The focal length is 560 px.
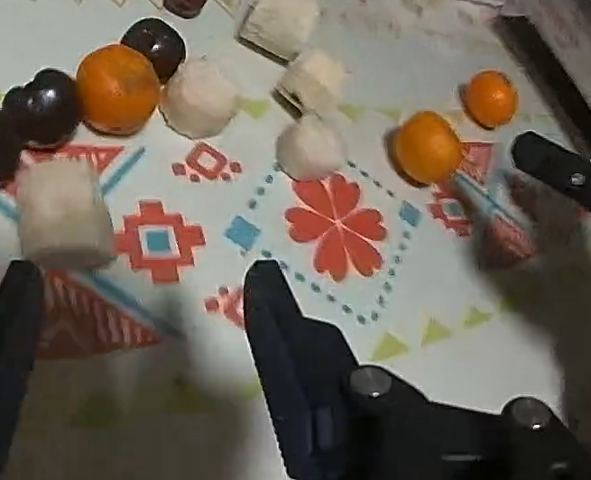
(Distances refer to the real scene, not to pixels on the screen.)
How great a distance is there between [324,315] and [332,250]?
0.100ft

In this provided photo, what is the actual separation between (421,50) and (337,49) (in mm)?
82

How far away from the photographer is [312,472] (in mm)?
82

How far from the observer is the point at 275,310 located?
0.346ft

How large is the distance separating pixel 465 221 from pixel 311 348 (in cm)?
22.0

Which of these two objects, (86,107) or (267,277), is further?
(86,107)

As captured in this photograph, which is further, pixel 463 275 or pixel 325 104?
pixel 463 275

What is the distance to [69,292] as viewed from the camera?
17.2 centimetres

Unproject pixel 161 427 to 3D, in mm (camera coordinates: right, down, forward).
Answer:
(-40, 62, 171)

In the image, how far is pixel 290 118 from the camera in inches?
10.22

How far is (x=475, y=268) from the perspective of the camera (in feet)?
0.93

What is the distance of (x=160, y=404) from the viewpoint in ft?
0.57

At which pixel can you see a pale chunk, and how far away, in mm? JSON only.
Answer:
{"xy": [65, 215], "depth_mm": 154}

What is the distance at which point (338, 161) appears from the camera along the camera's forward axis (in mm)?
242

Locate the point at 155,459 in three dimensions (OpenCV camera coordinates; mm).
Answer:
(-40, 72, 165)

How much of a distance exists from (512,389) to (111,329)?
20.0 cm

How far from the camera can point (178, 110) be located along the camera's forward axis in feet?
0.70

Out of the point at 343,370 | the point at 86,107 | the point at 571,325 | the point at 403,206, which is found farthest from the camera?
the point at 571,325
